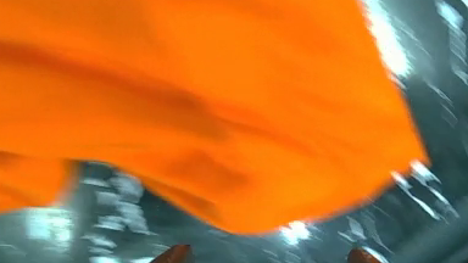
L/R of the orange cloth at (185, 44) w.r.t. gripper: left
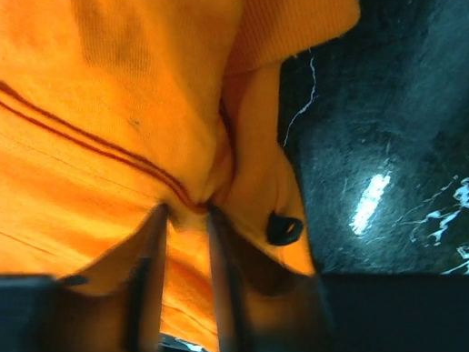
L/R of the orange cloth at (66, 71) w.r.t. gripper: left
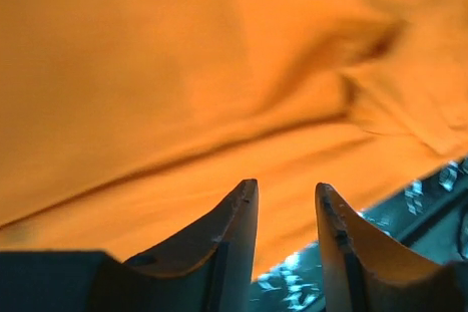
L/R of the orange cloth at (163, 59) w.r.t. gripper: left
